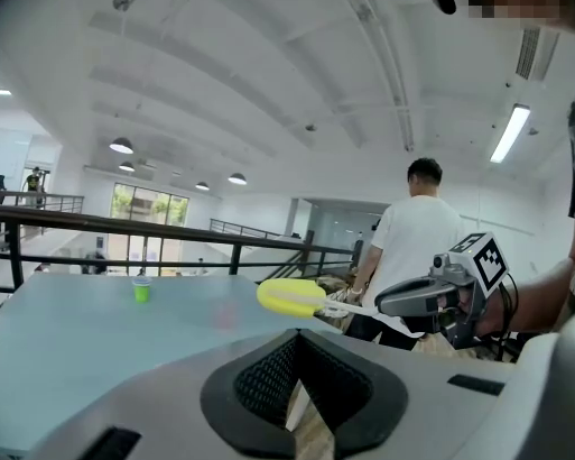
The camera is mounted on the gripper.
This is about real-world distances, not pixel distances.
- Length of the straight line joining the spot at pixel (383, 187) and the spot at pixel (160, 316)?
- 4.02 metres.
- Range to the spot at pixel (307, 190)?
- 4.57 metres.
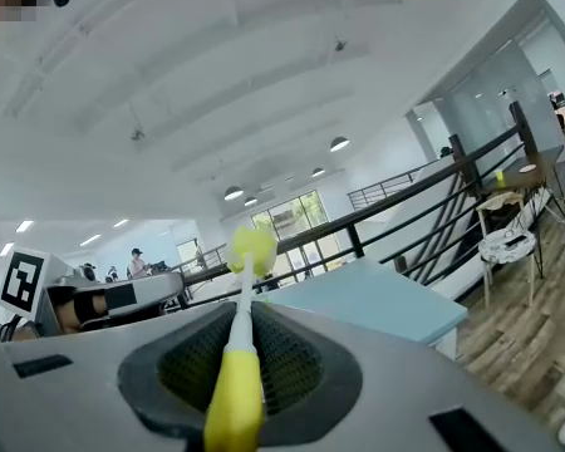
- Length of the straight line joining the spot at pixel (290, 206) and the spot at pixel (396, 221)?
- 5.27 metres.
- Range to the spot at pixel (285, 363)?
- 0.08 metres.
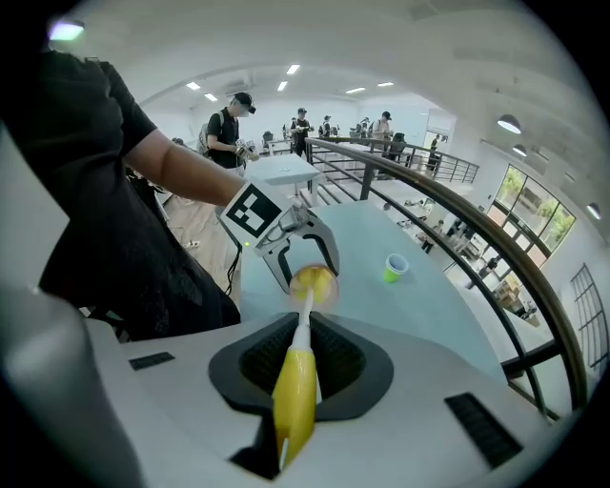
- Length of the straight line joining the spot at pixel (209, 268) and the spot at pixel (272, 118)?
- 5.86 metres.
- Range to the spot at pixel (272, 118)?
- 4.47 metres.
